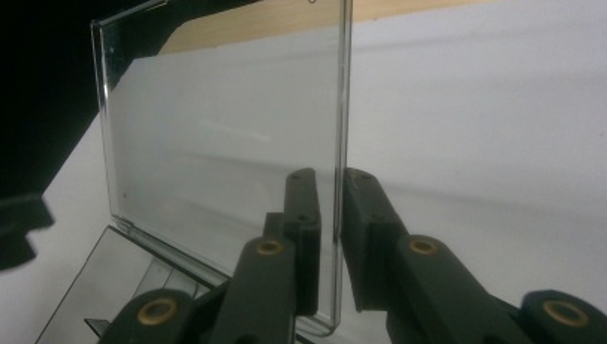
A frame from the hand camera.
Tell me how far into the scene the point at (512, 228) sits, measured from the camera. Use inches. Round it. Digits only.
6
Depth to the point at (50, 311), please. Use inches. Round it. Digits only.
11
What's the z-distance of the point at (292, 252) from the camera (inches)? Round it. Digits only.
3
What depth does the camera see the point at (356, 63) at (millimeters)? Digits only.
239
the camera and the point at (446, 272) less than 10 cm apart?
yes
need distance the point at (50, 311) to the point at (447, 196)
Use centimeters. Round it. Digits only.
34
